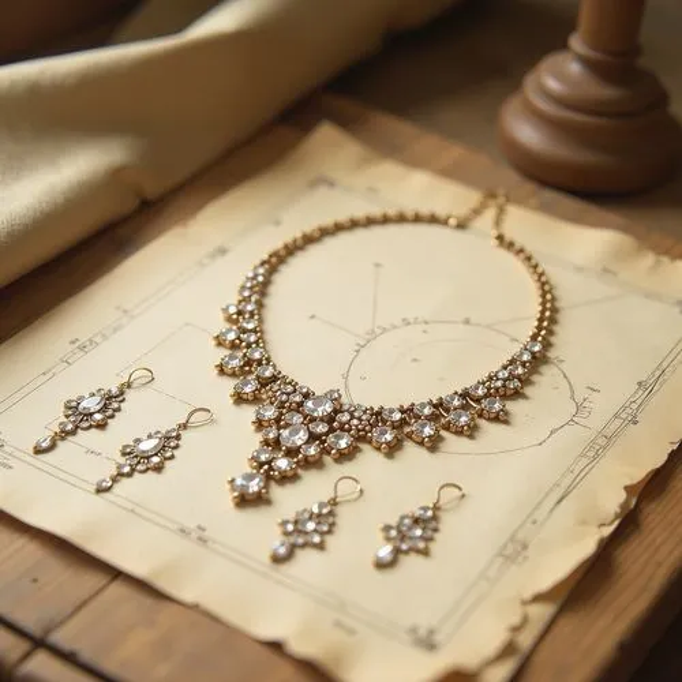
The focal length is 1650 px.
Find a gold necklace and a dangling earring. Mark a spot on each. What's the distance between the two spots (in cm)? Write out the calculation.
Gold necklace: pixel (353, 423), depth ≈ 69.2 cm
Dangling earring: pixel (93, 409), depth ≈ 69.9 cm
Offset across the image ≈ 11.0 cm
Depth offset = 69.9 - 69.2 = 0.7 cm
Distance = √(offset across the image² + depth offset²) = √(11.0² + 0.7²) = 11.0 cm
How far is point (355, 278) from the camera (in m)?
0.781
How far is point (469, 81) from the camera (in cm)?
95.8
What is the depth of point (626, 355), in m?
0.728
